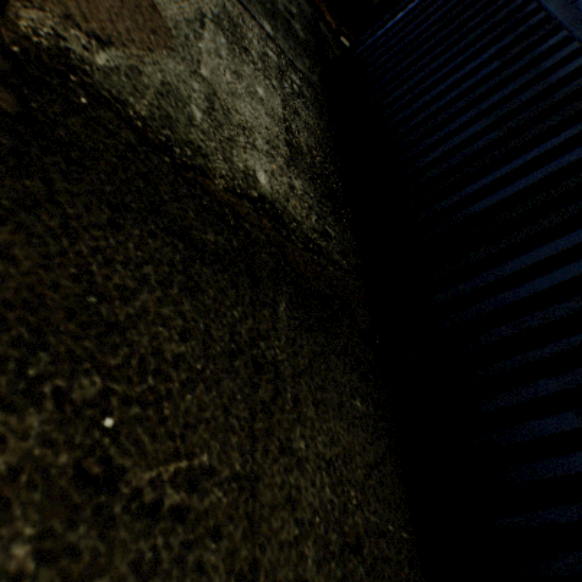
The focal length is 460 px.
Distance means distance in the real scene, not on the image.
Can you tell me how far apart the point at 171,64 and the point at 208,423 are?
126 inches

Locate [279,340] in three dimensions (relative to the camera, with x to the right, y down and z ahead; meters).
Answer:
(-0.11, 0.37, 3.42)

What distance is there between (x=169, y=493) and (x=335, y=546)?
1.31 meters

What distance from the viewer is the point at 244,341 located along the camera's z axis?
307 cm

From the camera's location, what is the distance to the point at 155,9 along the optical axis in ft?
14.1

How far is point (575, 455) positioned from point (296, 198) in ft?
10.6

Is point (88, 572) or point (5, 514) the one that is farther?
point (88, 572)

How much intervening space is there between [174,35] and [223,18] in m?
1.62

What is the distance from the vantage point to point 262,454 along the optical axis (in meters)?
2.71

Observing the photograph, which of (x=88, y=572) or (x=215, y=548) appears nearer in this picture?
(x=88, y=572)

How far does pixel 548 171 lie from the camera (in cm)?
487

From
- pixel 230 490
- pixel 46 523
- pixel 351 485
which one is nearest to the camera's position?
pixel 46 523

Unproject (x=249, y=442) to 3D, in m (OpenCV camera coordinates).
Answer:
(-0.26, 0.89, 2.66)

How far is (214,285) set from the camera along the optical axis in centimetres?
309

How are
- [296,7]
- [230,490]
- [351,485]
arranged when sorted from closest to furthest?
[230,490] < [351,485] < [296,7]

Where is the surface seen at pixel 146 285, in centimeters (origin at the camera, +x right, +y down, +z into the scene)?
(-84, -3, 257)

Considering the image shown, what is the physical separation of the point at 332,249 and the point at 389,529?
274 cm

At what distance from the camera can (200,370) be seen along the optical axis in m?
2.61

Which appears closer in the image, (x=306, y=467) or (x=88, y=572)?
(x=88, y=572)

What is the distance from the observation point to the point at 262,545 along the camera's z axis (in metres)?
2.39

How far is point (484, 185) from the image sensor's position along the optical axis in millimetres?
5290

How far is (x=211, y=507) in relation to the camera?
7.34 feet

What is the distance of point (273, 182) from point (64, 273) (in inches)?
111
